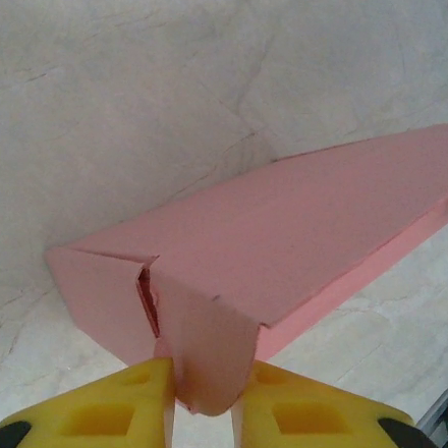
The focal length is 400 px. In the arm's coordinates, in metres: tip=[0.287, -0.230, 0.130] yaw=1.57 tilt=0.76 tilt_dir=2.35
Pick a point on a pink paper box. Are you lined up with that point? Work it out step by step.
Pink paper box: pixel (217, 277)
Going straight down, the gripper lands at: (202, 379)
Offset right in the picture: about -0.003 m
Offset up in the picture: about 0.025 m
Picture right, in the arm's axes = (cos(yaw), sin(yaw)) = (cos(1.57), sin(1.57)) = (0.001, 1.000)
Picture up, in the arm's axes = (-sin(yaw), cos(yaw)) = (-1.000, 0.001)
Move = offset right * picture right + offset up * picture up = -0.003 * (0.001, 1.000) + 0.025 * (-1.000, 0.001) = (-0.025, -0.003) m
New position = tip + move = (0.287, -0.230) + (-0.025, -0.003) = (0.262, -0.233) m
Length of the move = sqrt((-0.025)^2 + (-0.003)^2) = 0.025 m
Lined up (within 0.02 m)? 0.025 >= 0.02, so no
